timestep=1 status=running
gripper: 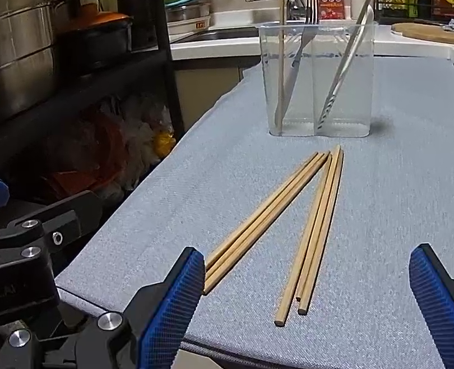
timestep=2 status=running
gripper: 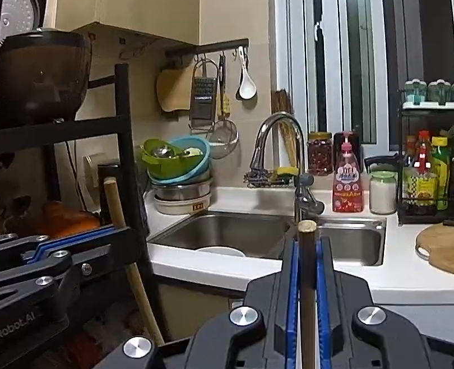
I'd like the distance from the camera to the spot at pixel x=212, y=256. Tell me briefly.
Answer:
About 896 mm from the camera.
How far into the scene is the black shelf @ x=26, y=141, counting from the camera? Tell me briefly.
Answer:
547 mm or so.
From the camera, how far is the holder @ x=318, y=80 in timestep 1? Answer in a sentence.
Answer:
The camera is 421 mm from the holder @ x=318, y=80 in timestep 1.
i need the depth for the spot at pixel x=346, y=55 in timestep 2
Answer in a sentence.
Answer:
Its depth is about 1195 mm.
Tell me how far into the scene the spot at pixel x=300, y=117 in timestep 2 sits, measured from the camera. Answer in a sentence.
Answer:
I'd say 1344 mm.
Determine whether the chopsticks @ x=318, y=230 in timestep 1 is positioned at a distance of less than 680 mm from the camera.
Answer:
yes
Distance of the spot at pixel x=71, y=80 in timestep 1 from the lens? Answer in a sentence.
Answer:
I'd say 814 mm.
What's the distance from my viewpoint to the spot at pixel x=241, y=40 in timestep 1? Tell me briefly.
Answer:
978 mm from the camera.
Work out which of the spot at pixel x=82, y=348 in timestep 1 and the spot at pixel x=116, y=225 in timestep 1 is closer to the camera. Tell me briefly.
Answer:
The spot at pixel x=82, y=348 in timestep 1.
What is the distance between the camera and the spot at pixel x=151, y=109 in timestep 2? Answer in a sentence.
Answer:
I'd say 1432 mm.
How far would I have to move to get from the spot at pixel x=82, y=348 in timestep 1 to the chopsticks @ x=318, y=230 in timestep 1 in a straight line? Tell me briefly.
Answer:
roughly 249 mm
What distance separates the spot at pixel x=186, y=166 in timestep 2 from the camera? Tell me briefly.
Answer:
Close to 1221 mm.
